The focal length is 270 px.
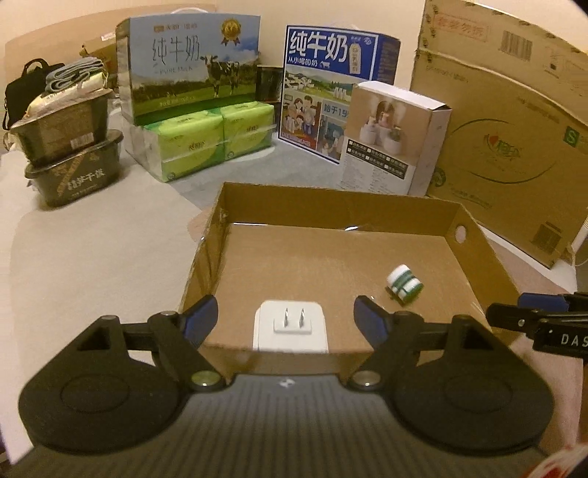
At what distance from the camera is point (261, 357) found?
16.8 cm

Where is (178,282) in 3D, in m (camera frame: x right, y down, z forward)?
(-0.119, 0.054, 0.280)

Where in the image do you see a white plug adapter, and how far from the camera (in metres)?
(290,325), 0.216 metres

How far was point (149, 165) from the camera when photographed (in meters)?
0.455

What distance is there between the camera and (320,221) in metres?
0.362

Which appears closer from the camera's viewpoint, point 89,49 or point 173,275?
point 173,275

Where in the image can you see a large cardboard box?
(515, 121)

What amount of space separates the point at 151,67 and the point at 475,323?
51.3 centimetres

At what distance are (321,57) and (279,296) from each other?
45.0 centimetres

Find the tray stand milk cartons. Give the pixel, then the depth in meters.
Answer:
(191, 62), 0.403 meters

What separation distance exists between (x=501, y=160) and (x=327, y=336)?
409 millimetres

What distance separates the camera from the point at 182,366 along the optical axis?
0.063 m

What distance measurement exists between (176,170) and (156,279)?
0.230 m

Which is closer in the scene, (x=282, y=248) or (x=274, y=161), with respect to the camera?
(x=282, y=248)

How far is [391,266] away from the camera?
324 mm

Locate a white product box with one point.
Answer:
(393, 139)

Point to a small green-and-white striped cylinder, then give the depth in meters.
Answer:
(404, 283), 0.268 meters

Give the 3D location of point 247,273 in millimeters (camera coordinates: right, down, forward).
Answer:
(-44, 44, 299)

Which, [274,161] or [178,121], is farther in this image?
[274,161]

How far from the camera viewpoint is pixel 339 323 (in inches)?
10.12

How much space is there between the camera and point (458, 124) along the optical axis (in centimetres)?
38.2

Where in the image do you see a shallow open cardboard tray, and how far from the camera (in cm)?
(330, 204), 34.5 cm

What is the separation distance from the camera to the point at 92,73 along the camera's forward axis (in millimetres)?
718
